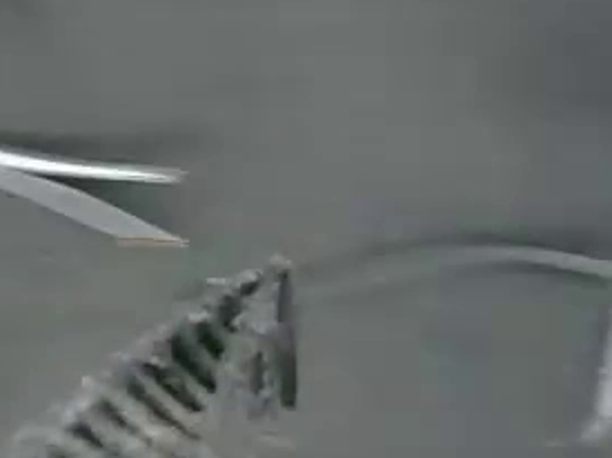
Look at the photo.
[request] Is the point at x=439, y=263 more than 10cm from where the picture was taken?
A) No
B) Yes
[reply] B
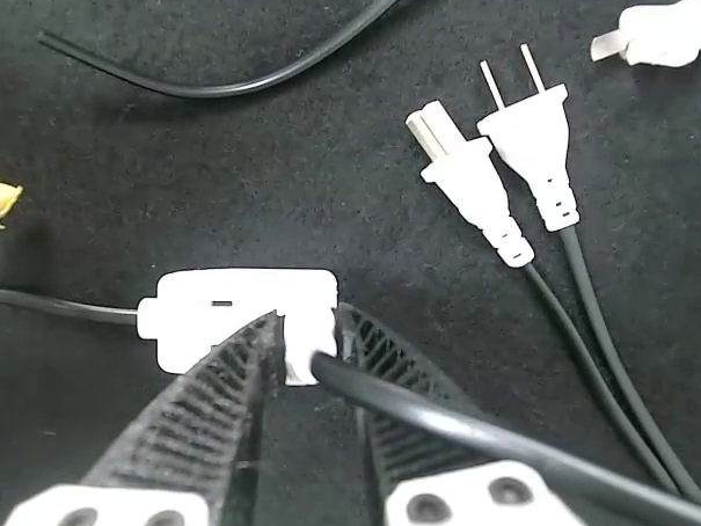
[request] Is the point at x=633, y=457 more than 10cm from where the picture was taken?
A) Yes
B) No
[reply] A
